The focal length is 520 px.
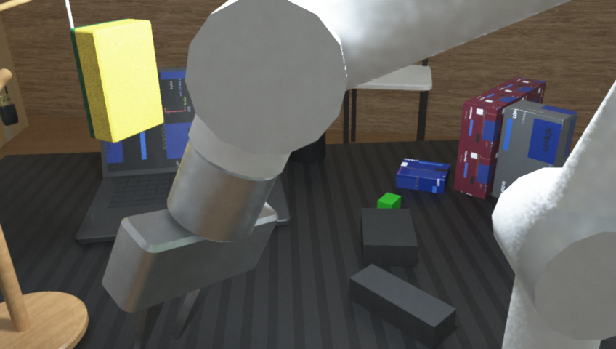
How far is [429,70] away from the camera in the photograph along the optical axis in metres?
2.715

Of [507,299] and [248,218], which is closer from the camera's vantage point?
[248,218]

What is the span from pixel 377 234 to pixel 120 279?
0.435 metres

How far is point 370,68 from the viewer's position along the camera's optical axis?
0.318m

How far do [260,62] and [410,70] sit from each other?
2538 millimetres

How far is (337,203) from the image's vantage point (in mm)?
889

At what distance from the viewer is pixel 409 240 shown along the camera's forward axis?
71.6cm

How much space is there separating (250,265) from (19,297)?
0.304m

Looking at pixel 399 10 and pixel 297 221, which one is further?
pixel 297 221

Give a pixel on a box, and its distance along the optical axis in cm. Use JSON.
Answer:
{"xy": [423, 176], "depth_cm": 91.6}

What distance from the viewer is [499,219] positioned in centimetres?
43.6

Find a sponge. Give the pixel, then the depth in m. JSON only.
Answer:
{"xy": [118, 78], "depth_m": 0.519}

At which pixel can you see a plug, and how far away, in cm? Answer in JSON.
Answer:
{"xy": [7, 110], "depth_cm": 59.2}

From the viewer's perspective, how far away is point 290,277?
701mm

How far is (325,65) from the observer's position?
293mm

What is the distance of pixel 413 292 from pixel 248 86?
402mm

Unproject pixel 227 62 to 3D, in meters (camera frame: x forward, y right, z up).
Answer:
(0.294, -0.046, 0.064)

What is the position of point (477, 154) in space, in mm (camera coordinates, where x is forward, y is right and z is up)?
(872, 285, 34)

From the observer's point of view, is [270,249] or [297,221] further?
[297,221]

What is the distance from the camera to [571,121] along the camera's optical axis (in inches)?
31.52
